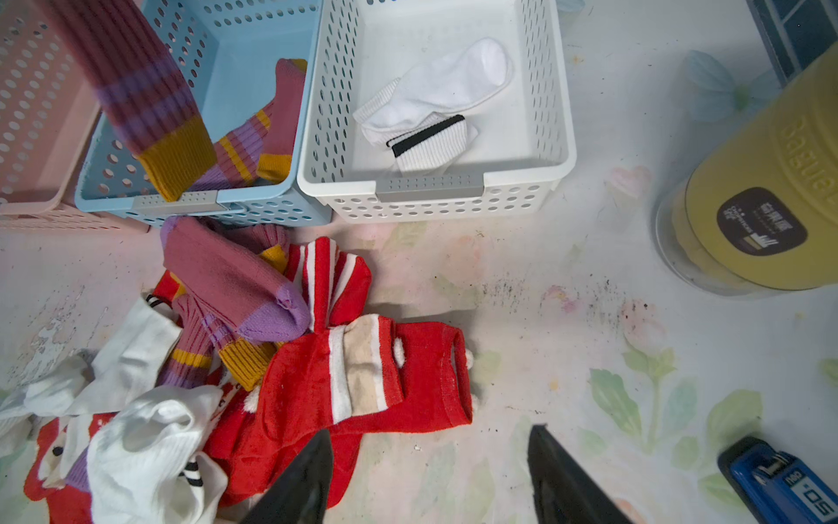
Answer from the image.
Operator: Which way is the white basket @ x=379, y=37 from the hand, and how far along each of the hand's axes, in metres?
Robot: Left by 0.058 m; up by 0.169 m; forward by 0.396 m.
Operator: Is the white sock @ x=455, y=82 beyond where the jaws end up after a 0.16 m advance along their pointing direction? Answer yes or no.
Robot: Yes.
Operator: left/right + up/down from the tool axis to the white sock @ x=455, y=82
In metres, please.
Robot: Right by 0.034 m; up by 0.117 m.
